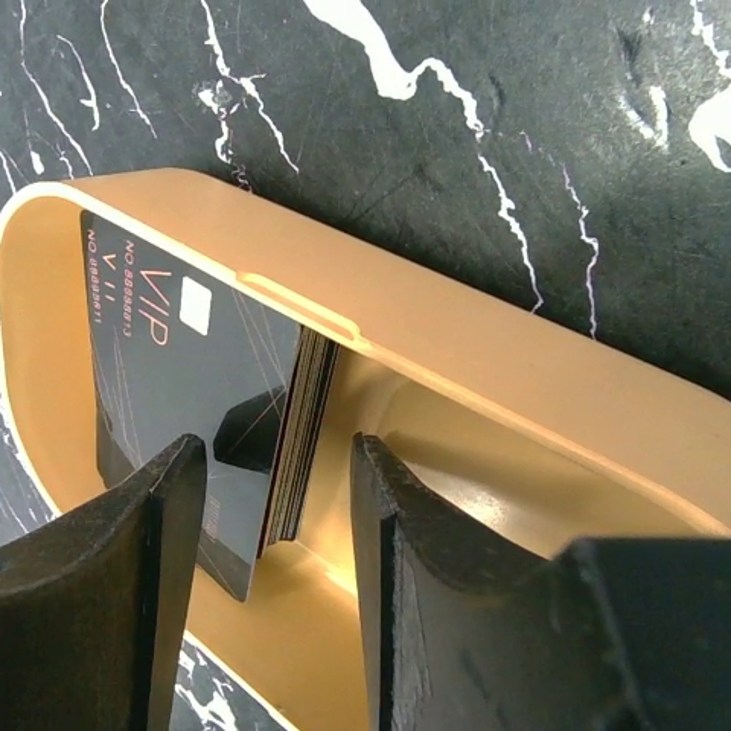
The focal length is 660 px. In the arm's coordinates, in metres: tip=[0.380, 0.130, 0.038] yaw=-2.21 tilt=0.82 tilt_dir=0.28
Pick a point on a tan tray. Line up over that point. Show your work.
Tan tray: at (561, 437)
Where the gripper would land: (273, 450)
Gap right in the picture ≈ 0.066 m
Gap up in the picture ≈ 0.035 m
Picture right, in the arm's axes = (cos(yaw), sin(yaw)) = (cos(-2.21), sin(-2.21)) = (-0.597, -0.803)
Picture up, in the arm's axes = (-sin(yaw), cos(yaw)) = (0.803, -0.597)
Move = gap right × picture right + gap up × picture up = 0.066 × (-0.597, -0.803) + 0.035 × (0.803, -0.597) = (-0.011, -0.074) m
New position = tip + move = (0.380, 0.130) + (-0.011, -0.074) = (0.369, 0.056) m
Length of the move = √((-0.011)² + (-0.074)²) = 0.075 m
Lined up to begin with (within 0.02 m)? 0.075 ≥ 0.02, so no
